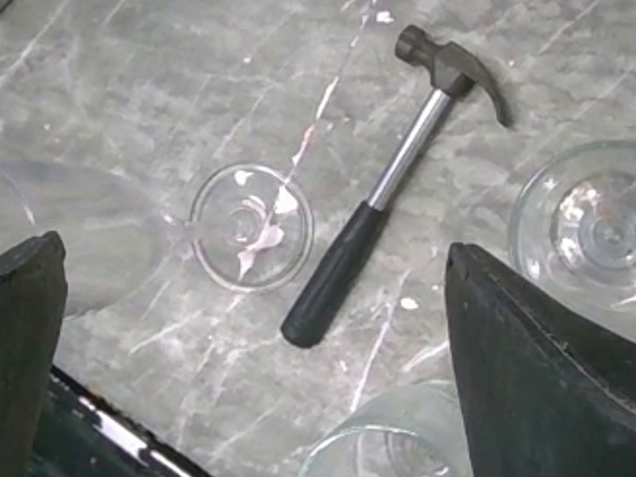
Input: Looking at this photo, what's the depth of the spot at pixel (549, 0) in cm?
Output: Approx. 39.1 cm
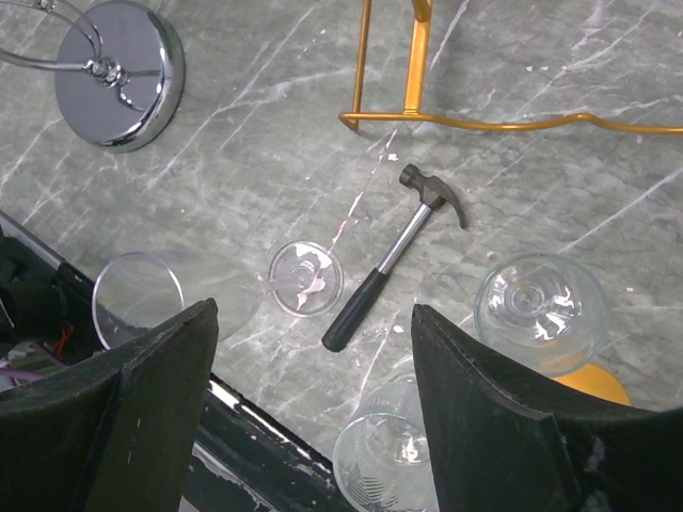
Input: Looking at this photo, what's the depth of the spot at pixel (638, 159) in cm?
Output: Approx. 33.5 cm
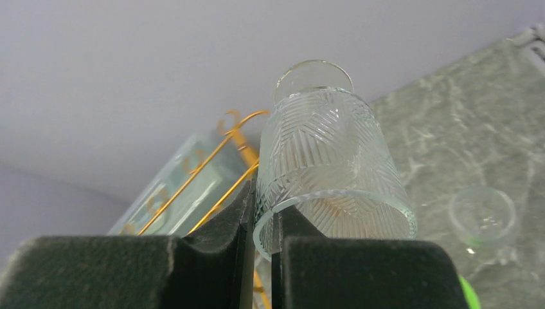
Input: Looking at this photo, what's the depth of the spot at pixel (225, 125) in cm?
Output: Approx. 69.1 cm
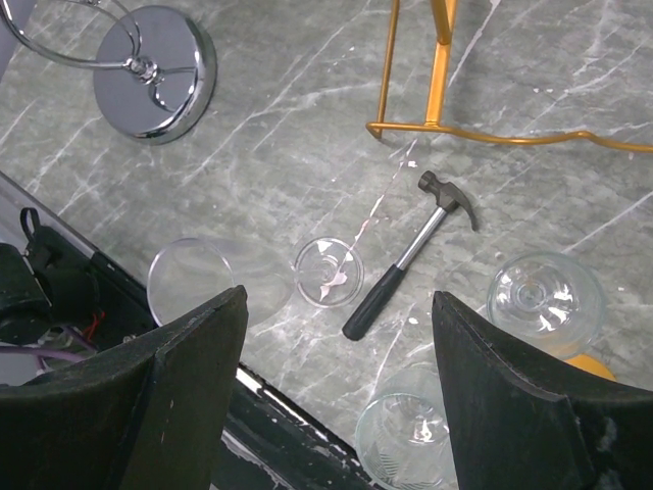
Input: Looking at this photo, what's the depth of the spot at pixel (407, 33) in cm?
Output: Approx. 40.5 cm
